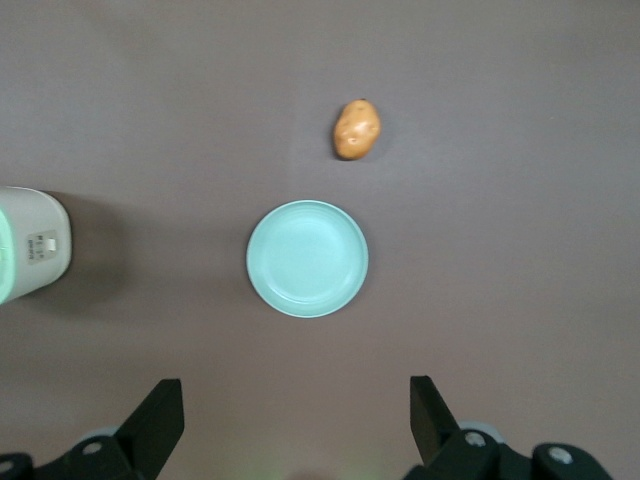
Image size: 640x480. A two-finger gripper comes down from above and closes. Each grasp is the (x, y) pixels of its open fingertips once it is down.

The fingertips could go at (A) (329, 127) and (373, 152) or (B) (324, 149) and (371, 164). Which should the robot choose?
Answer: A

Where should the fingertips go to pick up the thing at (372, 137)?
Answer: [[332, 118], [380, 144]]

